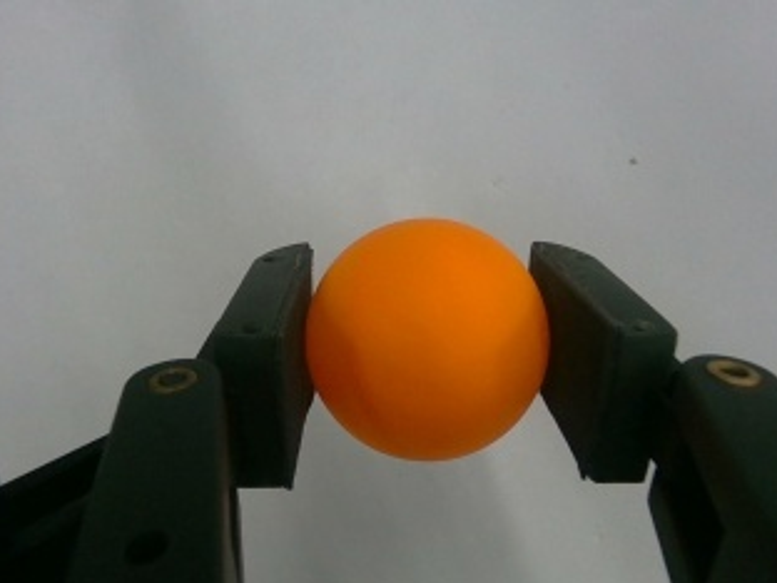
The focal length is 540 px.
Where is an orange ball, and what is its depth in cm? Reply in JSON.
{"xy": [424, 317], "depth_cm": 8.5}
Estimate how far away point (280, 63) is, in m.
0.192
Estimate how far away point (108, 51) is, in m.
0.196
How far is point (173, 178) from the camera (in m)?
0.188
